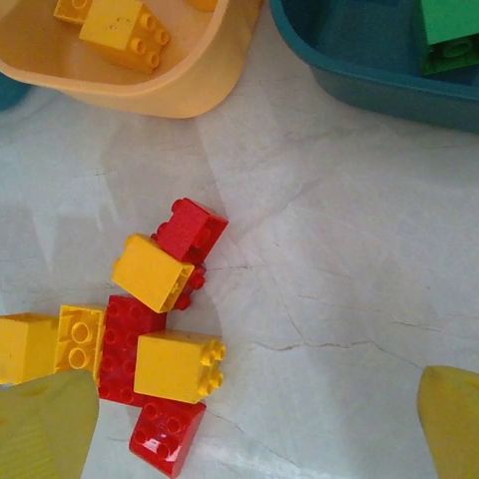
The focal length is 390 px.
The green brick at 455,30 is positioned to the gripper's right.
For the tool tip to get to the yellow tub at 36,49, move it 14.6 cm left, 7.3 cm up and 22.3 cm forward.
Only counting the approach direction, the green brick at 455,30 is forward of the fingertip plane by 14.0 cm.
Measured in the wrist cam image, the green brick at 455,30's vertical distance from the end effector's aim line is 8.1 cm up.
